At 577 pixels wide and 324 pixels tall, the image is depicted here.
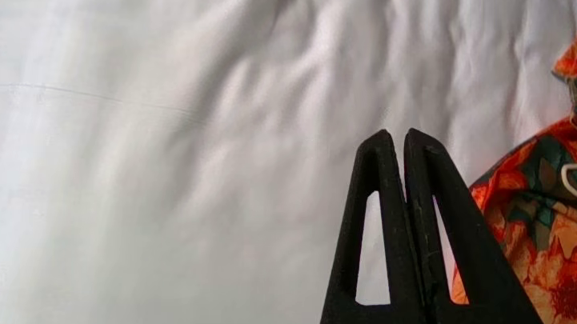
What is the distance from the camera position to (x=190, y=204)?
36.0 centimetres

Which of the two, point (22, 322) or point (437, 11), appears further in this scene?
point (437, 11)

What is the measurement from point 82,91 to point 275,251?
169 millimetres

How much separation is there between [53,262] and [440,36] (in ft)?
1.113

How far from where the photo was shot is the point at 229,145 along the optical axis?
37.5cm

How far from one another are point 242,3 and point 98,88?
0.121 metres

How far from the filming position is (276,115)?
15.21 inches

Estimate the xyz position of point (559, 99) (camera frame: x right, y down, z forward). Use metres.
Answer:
(0.246, -0.057, 0.441)

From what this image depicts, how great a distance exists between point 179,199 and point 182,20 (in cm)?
13.1

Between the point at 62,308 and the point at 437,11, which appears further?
the point at 437,11

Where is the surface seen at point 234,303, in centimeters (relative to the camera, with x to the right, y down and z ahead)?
(-3.6, 9.7, 35.8)

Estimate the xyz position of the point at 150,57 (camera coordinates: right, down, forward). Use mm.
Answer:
(-95, -73, 376)

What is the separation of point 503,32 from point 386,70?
0.128m

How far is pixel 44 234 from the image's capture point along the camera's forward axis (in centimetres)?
33.9

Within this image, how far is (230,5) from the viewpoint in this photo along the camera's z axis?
39.7 centimetres

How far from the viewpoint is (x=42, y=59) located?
1.189 feet

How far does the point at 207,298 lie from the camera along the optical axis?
0.354m

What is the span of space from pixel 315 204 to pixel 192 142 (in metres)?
0.097

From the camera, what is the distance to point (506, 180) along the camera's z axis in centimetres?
38.2

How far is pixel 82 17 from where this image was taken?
1.225ft
